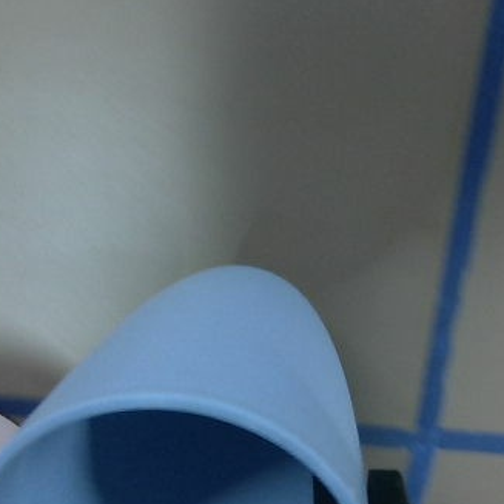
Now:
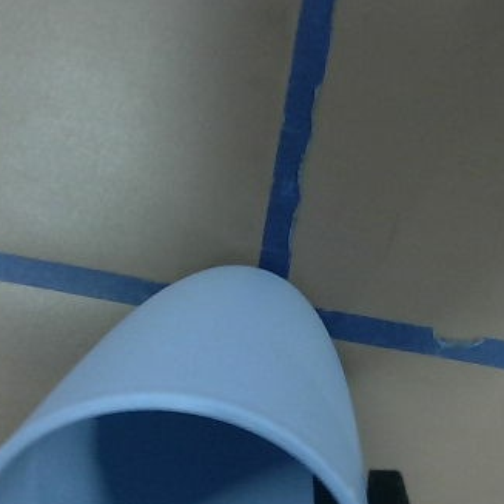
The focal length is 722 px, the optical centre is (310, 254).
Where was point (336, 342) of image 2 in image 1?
[482, 456]
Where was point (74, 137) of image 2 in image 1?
hidden
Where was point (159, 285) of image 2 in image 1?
hidden
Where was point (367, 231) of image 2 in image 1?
out of view
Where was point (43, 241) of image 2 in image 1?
hidden
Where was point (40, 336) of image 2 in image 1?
hidden
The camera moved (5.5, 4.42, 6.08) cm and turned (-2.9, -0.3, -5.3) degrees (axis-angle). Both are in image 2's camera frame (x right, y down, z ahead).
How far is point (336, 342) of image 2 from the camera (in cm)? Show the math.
Same point in image 1: (482, 456)
Lens distortion: small
With the camera's turn undone = (482, 456) rotated by (2.9, 0.3, 5.3) degrees = (466, 432)
Disparity in x = 466 - 336 = 130 px
Pixels from centre = 466 - 310 = 156 px
Depth = (focal length * move right - pixels from centre * move ahead) / disparity = (722 * 5.5 - 156 * 6.08) / 130 = (3971 - 948.48) / 130 = 3022.52 / 130 = 23.3 cm
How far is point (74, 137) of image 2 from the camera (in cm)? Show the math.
Same point in image 1: hidden, so can't triangulate
Depth by eye ~ 21.3 cm
